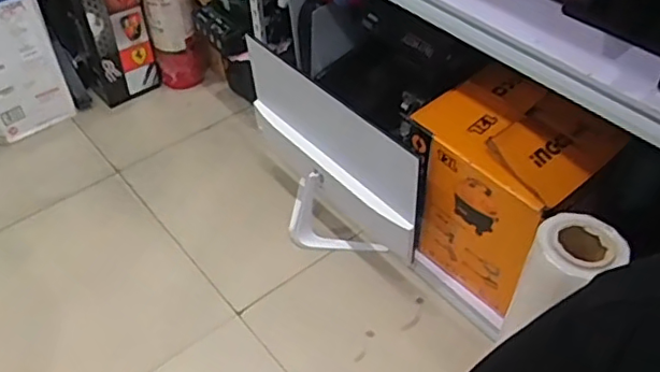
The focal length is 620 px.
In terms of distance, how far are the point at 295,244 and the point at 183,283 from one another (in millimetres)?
286

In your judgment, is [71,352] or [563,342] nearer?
[563,342]

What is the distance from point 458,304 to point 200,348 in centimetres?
57.7

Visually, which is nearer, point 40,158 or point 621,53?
point 621,53

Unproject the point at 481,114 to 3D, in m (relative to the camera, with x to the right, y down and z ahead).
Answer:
(0.292, -0.138, 1.192)

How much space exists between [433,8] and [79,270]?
1.05 metres

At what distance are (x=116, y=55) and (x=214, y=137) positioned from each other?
1.252 feet

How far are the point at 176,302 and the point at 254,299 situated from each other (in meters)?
0.18

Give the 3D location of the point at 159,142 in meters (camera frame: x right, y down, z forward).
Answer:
(-0.533, -0.136, 1.926)

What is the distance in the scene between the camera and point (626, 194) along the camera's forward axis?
4.014 ft

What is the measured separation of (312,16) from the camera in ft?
4.73

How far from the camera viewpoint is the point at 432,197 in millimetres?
1307

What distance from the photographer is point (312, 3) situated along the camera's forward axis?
1.49 meters

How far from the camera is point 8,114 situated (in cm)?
181.2

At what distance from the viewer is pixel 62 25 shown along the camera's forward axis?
1.78 metres

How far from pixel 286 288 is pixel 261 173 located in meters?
0.41

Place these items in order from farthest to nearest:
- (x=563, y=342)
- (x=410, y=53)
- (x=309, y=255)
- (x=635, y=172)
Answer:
(x=309, y=255) > (x=410, y=53) > (x=635, y=172) > (x=563, y=342)

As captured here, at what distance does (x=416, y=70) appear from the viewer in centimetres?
137.2

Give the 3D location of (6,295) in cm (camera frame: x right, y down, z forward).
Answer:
(-76.5, 25.9, 145.9)

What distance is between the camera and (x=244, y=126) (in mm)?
1912

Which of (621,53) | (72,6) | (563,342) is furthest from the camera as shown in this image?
(72,6)

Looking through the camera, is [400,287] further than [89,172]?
No

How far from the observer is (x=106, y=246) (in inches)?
60.47
